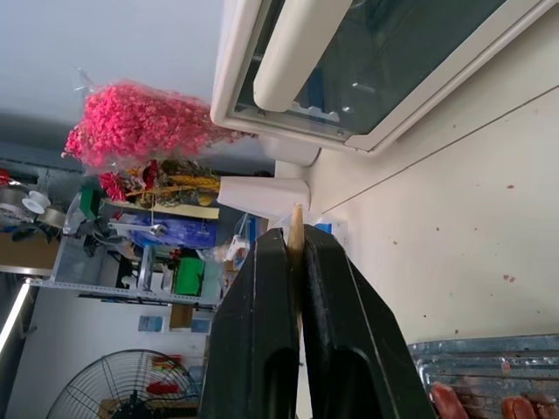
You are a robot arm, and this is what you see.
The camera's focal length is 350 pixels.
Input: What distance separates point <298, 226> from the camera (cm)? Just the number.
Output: 8.5
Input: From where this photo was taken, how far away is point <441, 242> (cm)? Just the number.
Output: 28.3
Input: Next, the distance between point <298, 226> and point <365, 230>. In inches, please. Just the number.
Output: 13.2
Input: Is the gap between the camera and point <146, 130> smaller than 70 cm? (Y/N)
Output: Y
